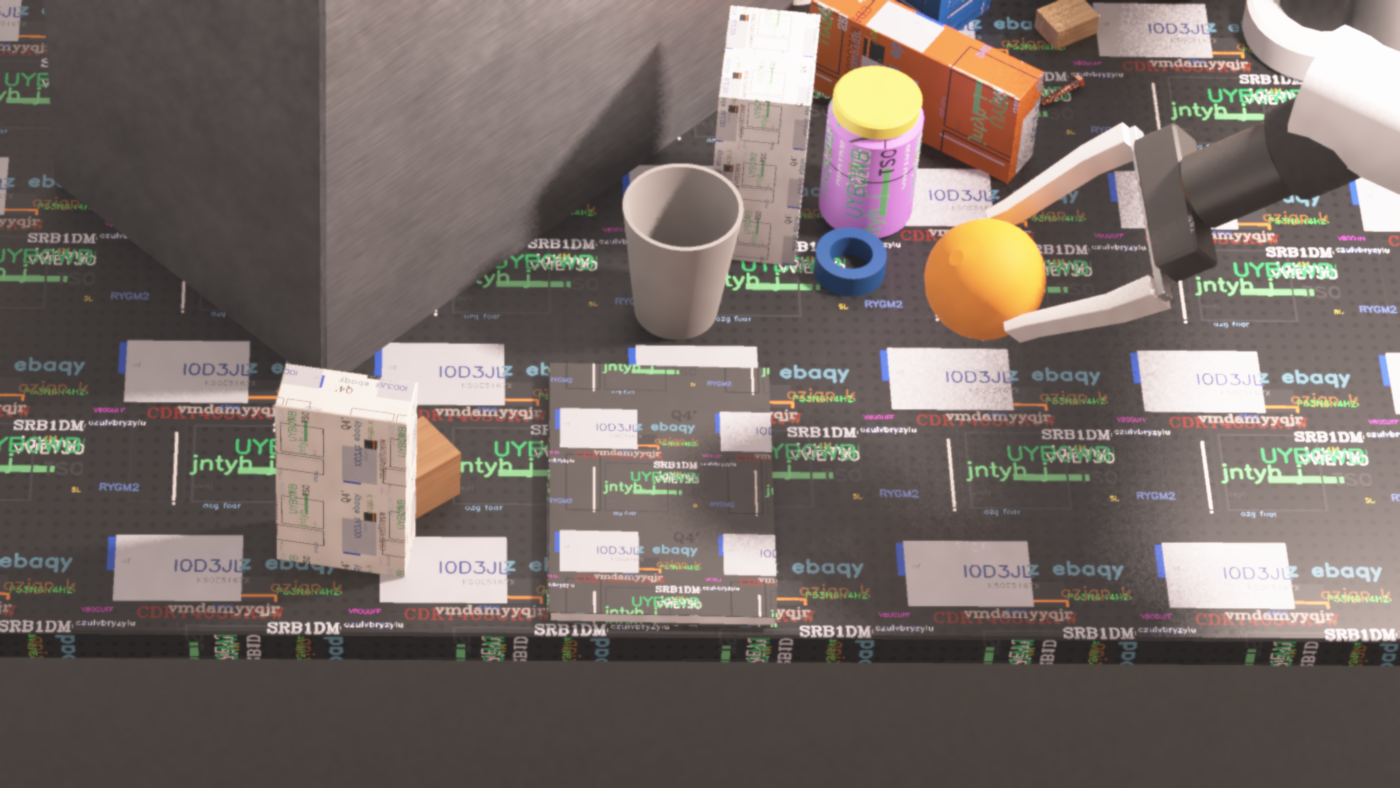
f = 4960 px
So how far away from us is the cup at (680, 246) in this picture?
360 centimeters
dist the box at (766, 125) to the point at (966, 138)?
23 centimeters
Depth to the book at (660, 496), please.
347 centimeters
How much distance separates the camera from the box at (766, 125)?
354 centimeters
